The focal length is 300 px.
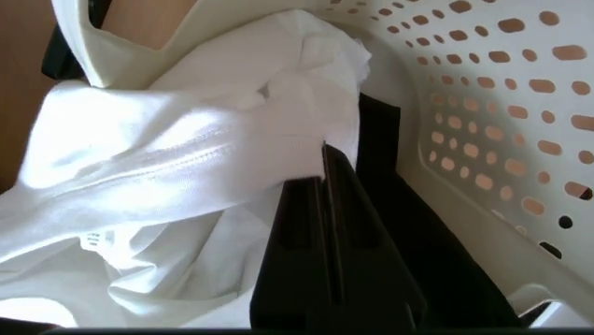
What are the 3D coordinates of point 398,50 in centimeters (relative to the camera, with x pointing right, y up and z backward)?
(15.0, 17.3, -45.1)

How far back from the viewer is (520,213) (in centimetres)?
35.2

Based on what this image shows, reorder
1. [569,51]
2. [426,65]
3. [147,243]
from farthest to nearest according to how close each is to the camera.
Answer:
[426,65]
[569,51]
[147,243]

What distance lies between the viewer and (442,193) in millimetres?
429

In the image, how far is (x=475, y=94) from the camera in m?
0.40

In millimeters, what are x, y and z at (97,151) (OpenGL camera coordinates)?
(-88, 7, -132)

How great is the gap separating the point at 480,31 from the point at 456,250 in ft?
0.77

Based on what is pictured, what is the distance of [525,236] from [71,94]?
0.42 meters

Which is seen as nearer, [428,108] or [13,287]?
[13,287]

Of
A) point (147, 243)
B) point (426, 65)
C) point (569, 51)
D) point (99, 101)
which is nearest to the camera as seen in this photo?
point (99, 101)

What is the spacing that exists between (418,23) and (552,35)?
0.478ft

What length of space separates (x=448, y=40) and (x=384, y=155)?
0.601 ft

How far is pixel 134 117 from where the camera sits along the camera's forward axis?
13.1 cm

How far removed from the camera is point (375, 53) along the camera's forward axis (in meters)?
0.46

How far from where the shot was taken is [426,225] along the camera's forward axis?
13.39 inches

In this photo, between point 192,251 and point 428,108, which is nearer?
point 192,251

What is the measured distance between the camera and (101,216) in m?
0.13

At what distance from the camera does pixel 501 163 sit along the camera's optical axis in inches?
15.13

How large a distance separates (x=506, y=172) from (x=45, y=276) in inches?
18.59

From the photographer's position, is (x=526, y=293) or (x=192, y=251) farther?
(x=526, y=293)

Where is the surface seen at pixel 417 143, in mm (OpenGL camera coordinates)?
(199, 39, -502)

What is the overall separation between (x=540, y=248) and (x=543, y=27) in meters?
0.22

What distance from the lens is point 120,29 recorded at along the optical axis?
0.44 metres
